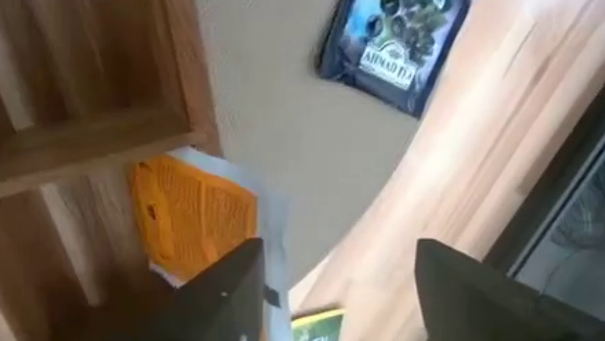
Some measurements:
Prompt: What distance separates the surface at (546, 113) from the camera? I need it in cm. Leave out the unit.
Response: 28.3

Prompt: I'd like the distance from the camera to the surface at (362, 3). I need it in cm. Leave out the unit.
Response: 18.9

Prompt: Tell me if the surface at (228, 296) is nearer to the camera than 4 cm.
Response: Nope

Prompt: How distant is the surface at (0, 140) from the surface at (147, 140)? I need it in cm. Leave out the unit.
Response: 4.9

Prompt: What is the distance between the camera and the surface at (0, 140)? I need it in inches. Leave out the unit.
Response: 5.3

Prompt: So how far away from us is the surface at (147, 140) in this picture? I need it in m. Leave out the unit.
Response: 0.125

